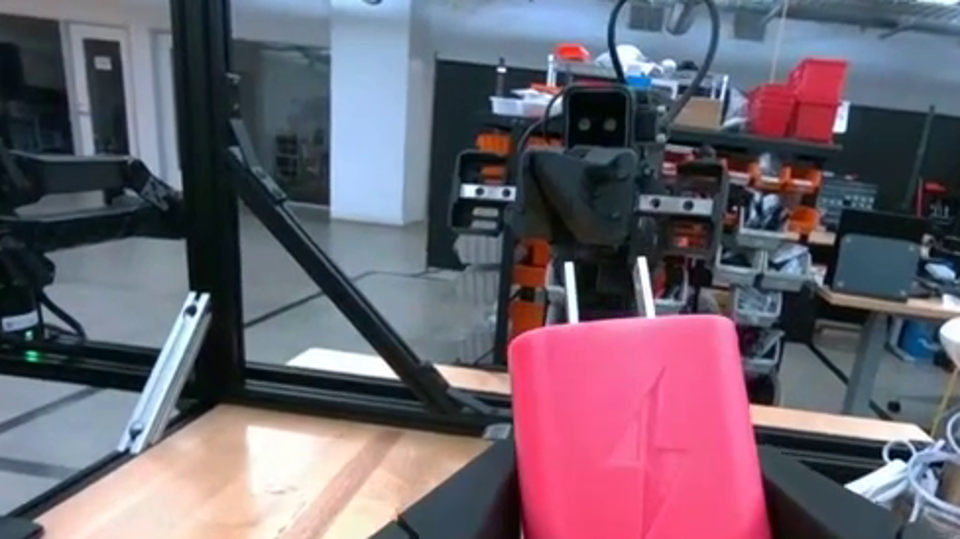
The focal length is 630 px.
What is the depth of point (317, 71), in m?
4.839
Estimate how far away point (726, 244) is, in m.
2.109
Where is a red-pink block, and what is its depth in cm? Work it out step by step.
Pixel: (630, 463)
Edge pixels: (519, 480), (757, 454)
Size in pixels = √((757 − 519)² + (480 − 454)²) = 239 px
Actual size ≈ 3.3 cm
Depth = focal length × actual size ÷ size in pixels = 630 × 3.3 ÷ 239 = 8.7 cm
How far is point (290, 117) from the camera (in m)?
4.950
